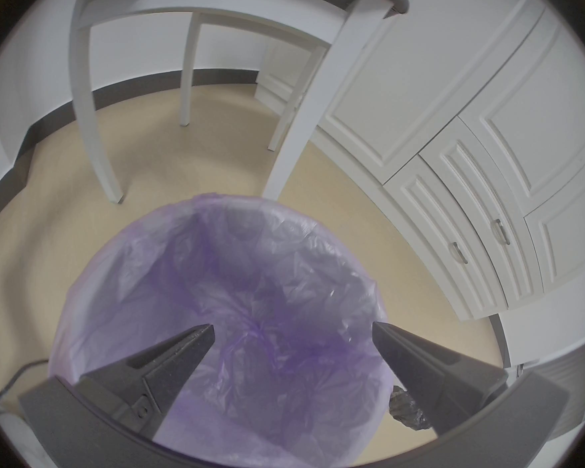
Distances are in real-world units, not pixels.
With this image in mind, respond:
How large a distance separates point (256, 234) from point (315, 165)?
579 mm

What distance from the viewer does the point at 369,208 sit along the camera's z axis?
65.0 centimetres

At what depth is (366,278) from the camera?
140 millimetres

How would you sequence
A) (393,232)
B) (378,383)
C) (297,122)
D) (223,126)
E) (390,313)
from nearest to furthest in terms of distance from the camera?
1. (378,383)
2. (297,122)
3. (390,313)
4. (223,126)
5. (393,232)

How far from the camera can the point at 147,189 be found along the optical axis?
1.081 feet

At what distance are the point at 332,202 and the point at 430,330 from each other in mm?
596

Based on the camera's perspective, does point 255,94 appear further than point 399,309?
Yes

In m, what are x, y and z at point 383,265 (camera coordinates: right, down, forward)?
(0.298, 0.101, 0.524)

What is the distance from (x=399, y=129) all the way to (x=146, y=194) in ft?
2.479

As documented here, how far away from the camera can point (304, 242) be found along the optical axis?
14.4cm

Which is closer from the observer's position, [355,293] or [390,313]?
[355,293]

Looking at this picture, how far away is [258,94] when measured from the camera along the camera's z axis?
74.9 cm

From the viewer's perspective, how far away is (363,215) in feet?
2.004

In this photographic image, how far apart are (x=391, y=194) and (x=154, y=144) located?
82.8 cm

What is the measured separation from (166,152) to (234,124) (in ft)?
0.970

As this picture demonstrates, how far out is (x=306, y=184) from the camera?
0.561m

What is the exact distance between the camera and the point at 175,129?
455mm

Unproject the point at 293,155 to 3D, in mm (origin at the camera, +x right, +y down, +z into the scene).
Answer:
(2, -99, 208)

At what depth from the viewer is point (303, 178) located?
1.869 feet

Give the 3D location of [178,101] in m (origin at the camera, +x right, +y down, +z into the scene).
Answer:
(-0.482, -0.574, 0.542)

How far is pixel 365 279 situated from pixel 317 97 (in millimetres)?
179

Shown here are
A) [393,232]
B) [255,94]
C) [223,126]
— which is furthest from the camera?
[255,94]

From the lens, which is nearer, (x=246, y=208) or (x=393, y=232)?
(x=246, y=208)
